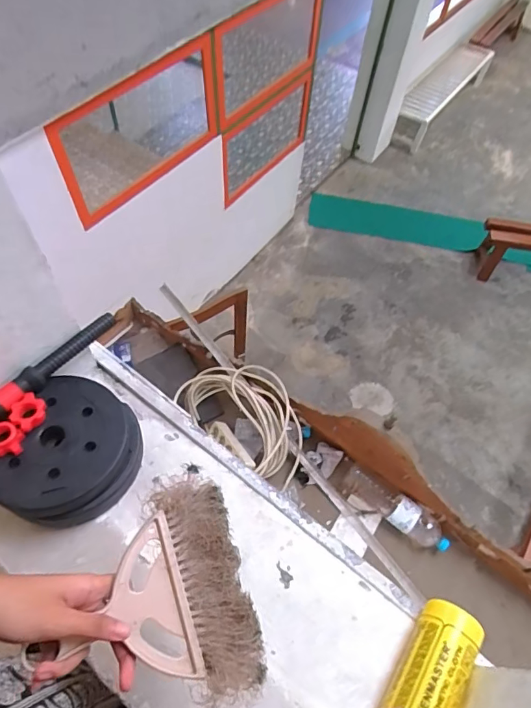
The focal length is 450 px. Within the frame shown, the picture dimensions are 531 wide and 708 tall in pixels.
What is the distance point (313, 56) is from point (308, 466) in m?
2.133

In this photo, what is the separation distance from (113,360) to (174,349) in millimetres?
797

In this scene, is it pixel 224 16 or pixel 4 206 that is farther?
pixel 224 16

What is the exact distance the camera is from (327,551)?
58.7cm

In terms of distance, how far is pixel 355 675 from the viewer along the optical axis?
516mm

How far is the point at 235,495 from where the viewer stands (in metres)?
0.616

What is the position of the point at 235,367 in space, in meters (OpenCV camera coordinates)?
(-0.090, 0.039, 1.348)

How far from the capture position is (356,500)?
123.4 centimetres

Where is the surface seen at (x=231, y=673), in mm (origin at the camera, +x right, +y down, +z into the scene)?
(-26, 247, 351)

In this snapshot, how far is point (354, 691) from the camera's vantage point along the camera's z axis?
506mm

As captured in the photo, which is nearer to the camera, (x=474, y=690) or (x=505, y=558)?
(x=474, y=690)

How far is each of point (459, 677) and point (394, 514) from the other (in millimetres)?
720

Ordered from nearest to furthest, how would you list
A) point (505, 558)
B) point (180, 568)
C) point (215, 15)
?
point (180, 568), point (505, 558), point (215, 15)

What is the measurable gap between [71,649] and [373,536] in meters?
1.018

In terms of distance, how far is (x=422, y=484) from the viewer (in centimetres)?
113.6

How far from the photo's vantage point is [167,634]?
0.358m

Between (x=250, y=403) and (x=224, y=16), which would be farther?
(x=224, y=16)

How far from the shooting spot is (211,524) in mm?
396

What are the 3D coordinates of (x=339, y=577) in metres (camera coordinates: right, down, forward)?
(0.093, 0.281, 0.572)

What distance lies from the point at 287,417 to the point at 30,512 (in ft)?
2.617

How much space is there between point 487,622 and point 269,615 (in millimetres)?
933

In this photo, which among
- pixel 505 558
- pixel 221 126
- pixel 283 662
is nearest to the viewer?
pixel 283 662

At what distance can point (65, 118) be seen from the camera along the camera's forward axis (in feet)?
5.298
